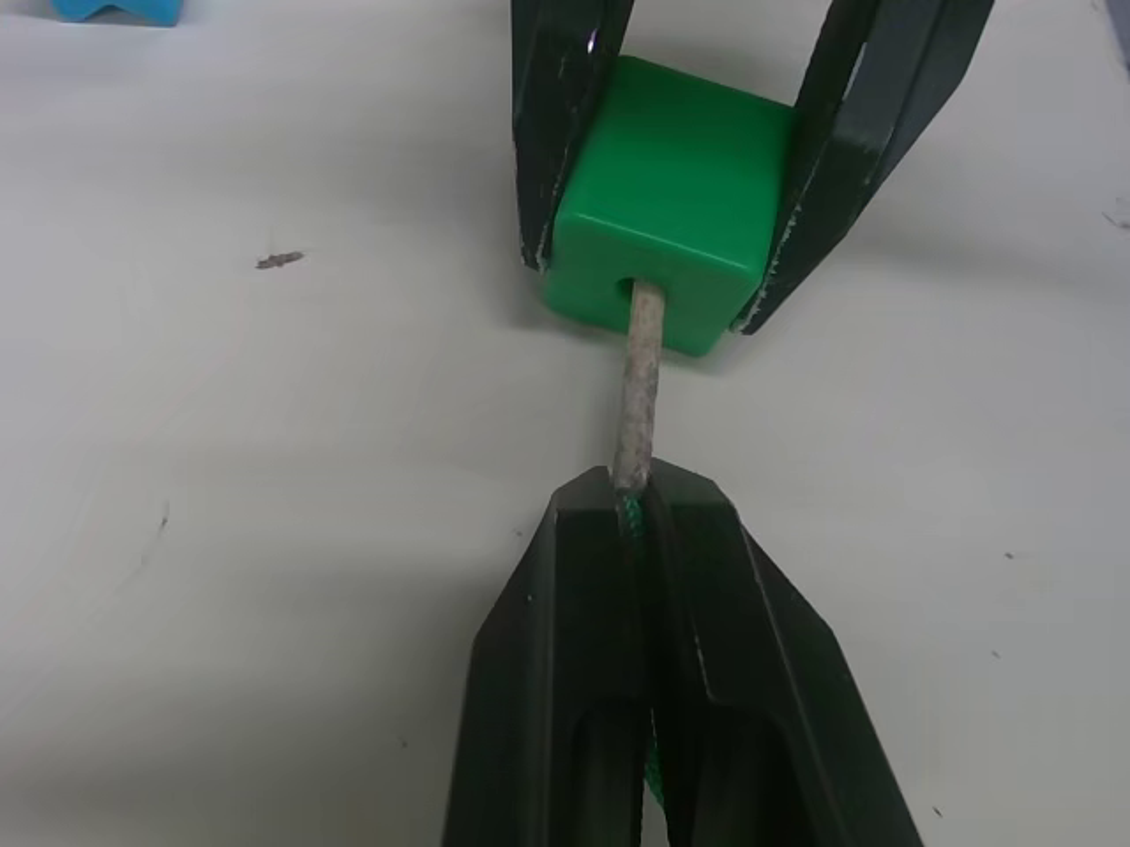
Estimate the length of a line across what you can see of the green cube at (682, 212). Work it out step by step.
True span ≈ 2.7 cm
Endpoints: (570, 177), (769, 240)
Apparent span = sqrt((769 - 570)^2 + (240 - 177)^2) = 209 px
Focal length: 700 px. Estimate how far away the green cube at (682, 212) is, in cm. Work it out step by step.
Depth = focal length * true span / apparent span = 700 * 2.7 / 209 = 9.0 cm
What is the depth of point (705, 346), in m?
0.106
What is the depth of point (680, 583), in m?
0.067
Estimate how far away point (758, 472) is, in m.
0.105
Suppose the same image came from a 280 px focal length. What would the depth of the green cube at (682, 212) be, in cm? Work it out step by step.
Depth = focal length * true span / apparent span = 280 * 2.7 / 209 = 3.6 cm
